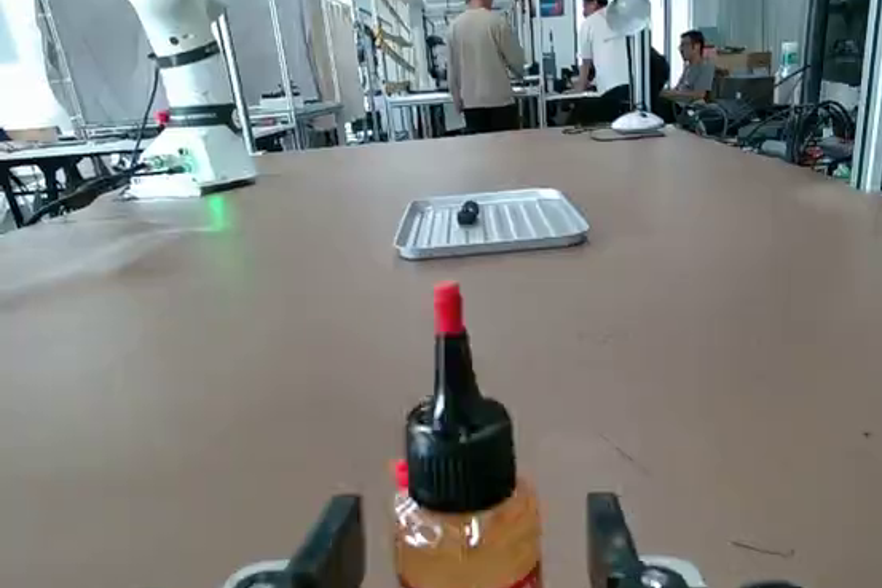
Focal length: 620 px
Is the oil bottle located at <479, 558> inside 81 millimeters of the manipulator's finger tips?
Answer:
yes
